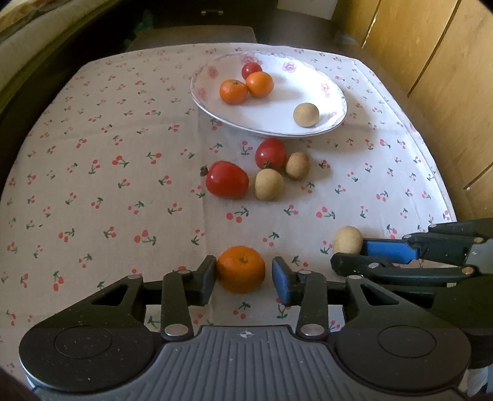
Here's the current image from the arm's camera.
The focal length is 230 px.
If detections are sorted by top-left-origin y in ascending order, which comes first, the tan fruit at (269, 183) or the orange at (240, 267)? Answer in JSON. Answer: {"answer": "the tan fruit"}
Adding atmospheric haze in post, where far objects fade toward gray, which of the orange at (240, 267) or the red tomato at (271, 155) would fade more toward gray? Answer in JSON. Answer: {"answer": "the red tomato"}
